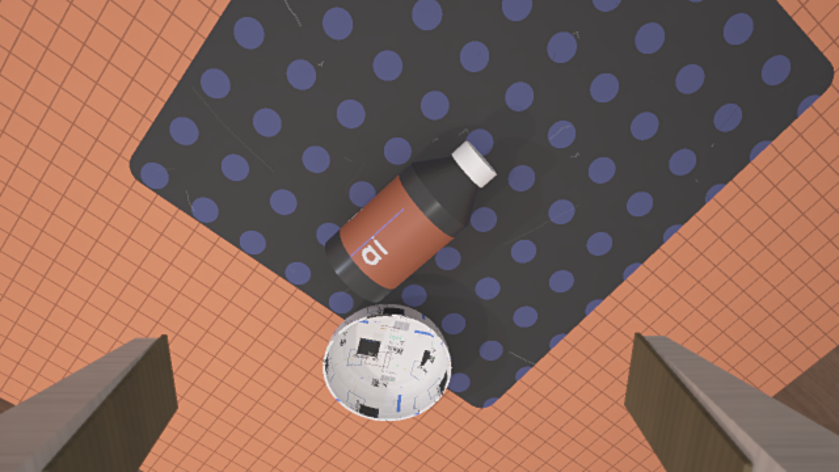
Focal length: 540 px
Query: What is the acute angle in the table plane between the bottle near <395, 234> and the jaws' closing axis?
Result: about 44°
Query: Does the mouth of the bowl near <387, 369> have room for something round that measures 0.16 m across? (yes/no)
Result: no
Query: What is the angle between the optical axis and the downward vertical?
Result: about 22°
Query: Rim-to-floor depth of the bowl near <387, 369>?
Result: about 0.03 m
